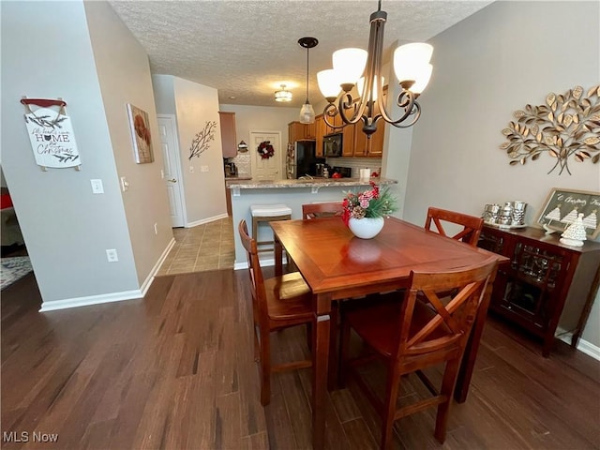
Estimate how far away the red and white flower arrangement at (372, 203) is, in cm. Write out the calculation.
Opposite edges: (342, 207), (395, 197)
Physical span ≈ 31.9 cm
Span in the image = √((395 − 342)² + (207 − 197)²) = 54 px
Focal length ≈ 260 px
Distance from the camera = focal length × physical span ÷ span in the image = 260 × 31.9 ÷ 54 = 153.6 cm
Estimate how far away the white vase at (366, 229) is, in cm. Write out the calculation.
Opposite edges: (348, 225), (384, 224)
Physical span ≈ 22.1 cm
Span in the image = √((384 − 348)² + (225 − 224)²) = 36 px
Distance from the camera = focal length × physical span ÷ span in the image = 260 × 22.1 ÷ 36 = 159.6 cm
